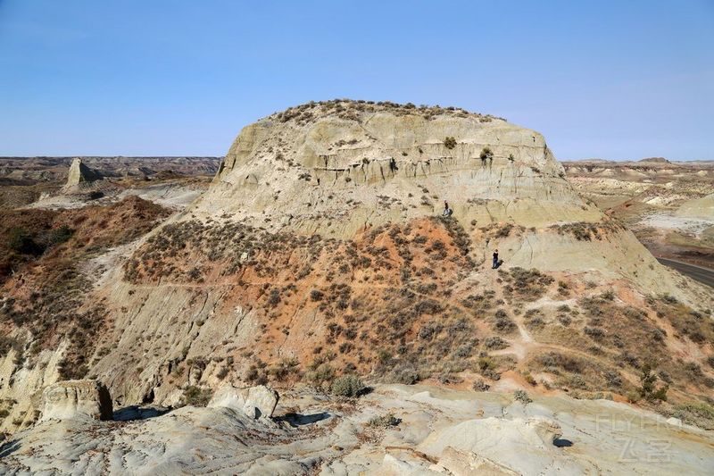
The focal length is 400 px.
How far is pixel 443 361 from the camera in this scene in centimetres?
2158

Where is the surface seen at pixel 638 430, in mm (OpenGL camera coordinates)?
(9851, -6744, -14055)

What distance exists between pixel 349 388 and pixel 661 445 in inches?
461

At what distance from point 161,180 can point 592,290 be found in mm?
72968

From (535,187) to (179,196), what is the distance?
50.0 m

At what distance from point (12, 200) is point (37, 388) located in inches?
2095

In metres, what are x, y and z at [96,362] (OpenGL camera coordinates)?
(-17.64, -8.41, -27.23)

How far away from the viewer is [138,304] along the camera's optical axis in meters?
30.7

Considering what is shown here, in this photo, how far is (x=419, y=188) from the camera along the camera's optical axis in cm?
3469

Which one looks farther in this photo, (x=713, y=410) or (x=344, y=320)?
(x=344, y=320)

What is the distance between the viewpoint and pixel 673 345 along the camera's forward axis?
845 inches

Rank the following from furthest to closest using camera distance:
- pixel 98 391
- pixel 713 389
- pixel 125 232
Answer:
pixel 125 232, pixel 713 389, pixel 98 391

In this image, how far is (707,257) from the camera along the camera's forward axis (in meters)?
54.1

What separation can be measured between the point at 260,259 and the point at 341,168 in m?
11.0

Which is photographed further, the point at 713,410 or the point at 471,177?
the point at 471,177

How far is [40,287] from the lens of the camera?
33.3 metres

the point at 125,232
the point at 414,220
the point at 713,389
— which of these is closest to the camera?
the point at 713,389

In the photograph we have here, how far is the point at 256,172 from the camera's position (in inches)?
1487

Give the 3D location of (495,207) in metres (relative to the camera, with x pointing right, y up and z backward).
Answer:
(11.18, 2.45, -32.38)

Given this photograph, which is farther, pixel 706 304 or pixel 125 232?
pixel 125 232

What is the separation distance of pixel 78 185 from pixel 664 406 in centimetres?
7706

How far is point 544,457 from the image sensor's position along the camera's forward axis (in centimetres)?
1105

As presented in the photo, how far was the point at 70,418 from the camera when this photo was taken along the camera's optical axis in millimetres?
13773
